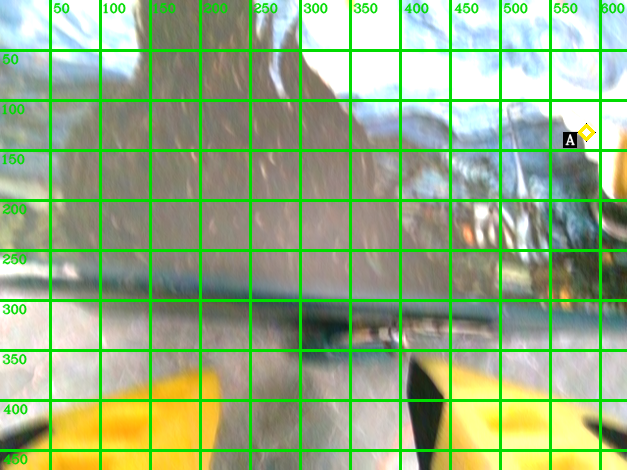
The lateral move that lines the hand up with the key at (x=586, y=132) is 6 cm right.
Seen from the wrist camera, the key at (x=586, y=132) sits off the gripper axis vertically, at 6 cm up.
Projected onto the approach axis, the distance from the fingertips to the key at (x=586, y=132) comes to 2 cm.
